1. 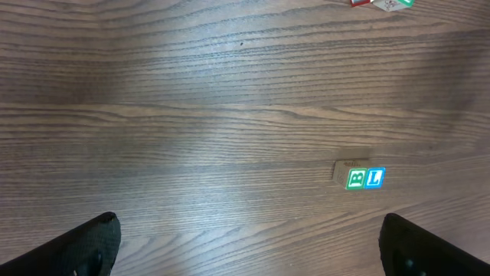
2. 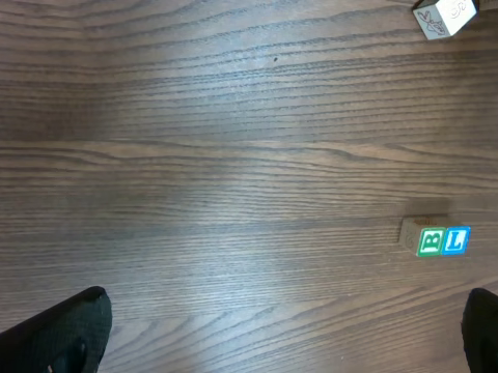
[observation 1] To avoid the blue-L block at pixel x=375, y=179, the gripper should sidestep left.
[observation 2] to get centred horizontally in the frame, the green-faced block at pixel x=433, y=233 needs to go left.
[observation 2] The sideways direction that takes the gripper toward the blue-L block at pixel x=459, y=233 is right.
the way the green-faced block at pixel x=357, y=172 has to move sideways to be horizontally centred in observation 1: left.
